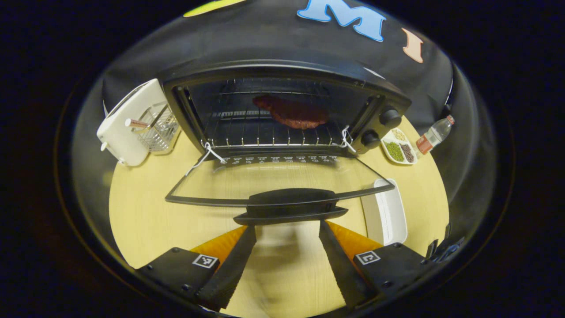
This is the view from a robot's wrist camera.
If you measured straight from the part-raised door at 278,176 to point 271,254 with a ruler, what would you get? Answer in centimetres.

14.3cm

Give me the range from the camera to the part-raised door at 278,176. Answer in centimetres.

23.3cm

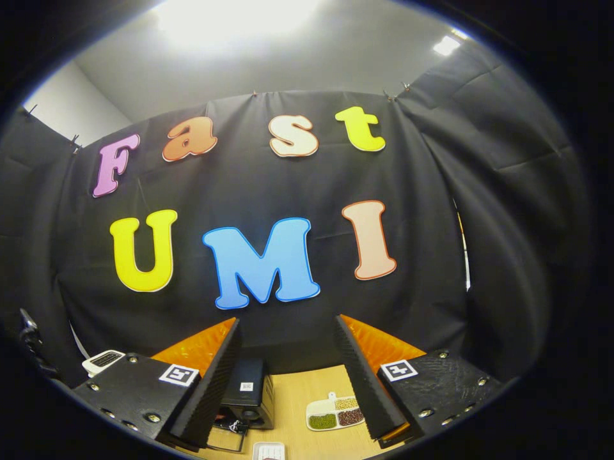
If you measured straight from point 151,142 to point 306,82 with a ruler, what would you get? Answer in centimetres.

84.9cm

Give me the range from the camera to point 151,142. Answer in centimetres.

57.4cm

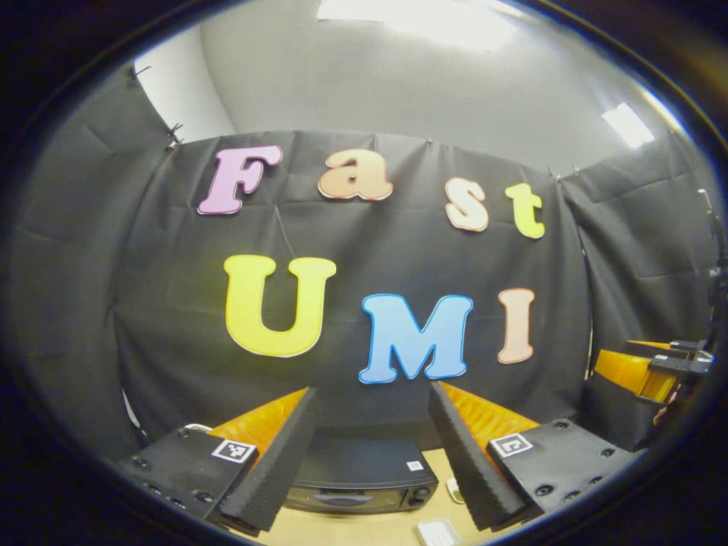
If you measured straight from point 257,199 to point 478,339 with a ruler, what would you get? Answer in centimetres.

80.6cm

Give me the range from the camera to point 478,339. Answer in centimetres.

64.9cm

